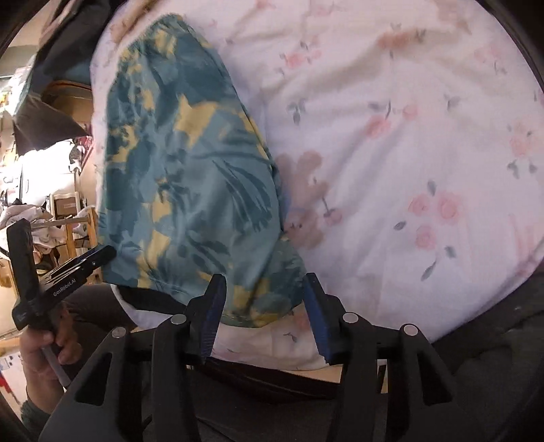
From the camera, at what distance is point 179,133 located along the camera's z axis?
5.94 inches

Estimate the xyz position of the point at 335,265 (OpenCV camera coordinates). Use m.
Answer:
(0.054, 0.029, 0.143)

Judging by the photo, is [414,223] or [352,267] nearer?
[414,223]

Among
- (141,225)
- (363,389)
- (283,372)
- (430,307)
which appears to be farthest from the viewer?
(283,372)

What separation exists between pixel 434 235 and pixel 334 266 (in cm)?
7.8

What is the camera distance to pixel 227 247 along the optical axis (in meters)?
0.136

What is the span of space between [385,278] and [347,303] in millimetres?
33

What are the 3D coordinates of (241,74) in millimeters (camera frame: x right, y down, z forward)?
(-18, -141, 157)

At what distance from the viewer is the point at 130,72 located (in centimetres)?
19.0

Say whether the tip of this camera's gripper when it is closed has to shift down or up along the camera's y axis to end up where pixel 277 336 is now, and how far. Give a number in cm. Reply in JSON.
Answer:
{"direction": "down", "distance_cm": 6.0}

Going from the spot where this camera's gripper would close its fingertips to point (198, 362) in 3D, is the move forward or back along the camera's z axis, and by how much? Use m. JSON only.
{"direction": "back", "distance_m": 0.070}

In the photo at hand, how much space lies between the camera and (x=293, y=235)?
158 millimetres

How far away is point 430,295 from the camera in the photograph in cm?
10.1

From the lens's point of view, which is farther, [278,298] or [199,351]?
[278,298]

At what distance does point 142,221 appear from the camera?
208 mm

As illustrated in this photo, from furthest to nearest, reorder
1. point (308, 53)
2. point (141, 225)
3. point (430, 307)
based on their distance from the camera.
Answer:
point (141, 225) → point (308, 53) → point (430, 307)

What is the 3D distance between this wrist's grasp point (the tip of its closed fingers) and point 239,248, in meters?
0.026

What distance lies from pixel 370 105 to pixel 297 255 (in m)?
0.121

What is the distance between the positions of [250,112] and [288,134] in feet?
0.139

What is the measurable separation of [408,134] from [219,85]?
151 mm

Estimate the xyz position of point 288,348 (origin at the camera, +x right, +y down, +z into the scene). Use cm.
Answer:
(2.4, 10.9, 15.9)

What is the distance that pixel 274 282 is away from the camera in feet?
0.409

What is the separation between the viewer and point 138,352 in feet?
0.188

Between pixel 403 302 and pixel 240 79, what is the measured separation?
0.752ft

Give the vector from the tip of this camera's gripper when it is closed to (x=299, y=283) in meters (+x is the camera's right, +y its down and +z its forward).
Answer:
(0.023, 0.000, -0.003)

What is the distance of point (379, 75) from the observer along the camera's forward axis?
0.351 feet

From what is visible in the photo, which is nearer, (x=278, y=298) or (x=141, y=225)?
(x=278, y=298)
